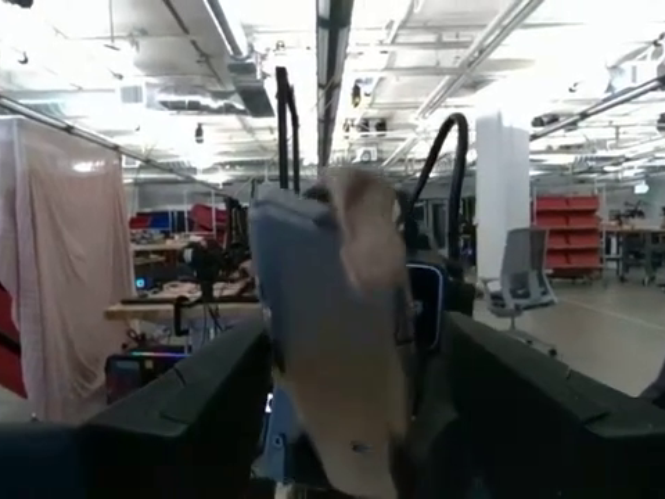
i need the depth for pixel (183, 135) 4.88 meters
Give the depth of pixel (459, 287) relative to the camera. 0.22 meters
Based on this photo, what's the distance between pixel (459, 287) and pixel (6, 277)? 2.66 meters
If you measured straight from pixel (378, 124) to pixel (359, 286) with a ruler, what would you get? 5.15 meters
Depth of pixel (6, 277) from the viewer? 2.24 meters
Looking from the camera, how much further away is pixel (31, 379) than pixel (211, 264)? 0.37 meters
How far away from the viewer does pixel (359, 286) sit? 0.09 meters
